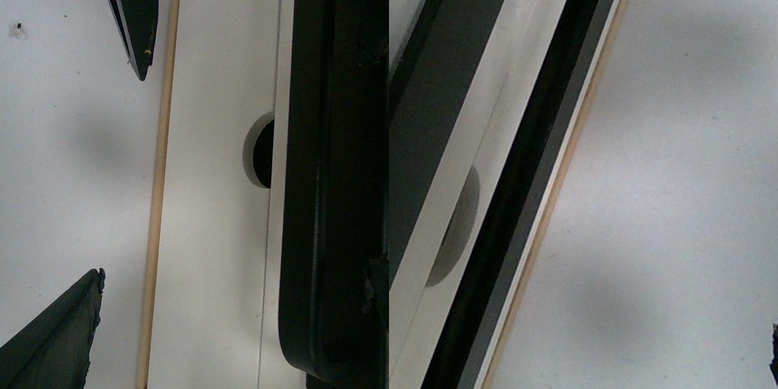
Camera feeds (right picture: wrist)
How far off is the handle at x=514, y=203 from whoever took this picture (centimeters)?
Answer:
Approximately 12.2 centimeters.
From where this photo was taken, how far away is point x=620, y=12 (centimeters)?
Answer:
28.5 centimeters, roughly.
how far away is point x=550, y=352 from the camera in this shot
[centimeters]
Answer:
Its depth is about 24.9 centimeters.
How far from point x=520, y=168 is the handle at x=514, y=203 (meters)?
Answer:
~0.009 meters
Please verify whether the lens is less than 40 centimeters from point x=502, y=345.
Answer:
Yes
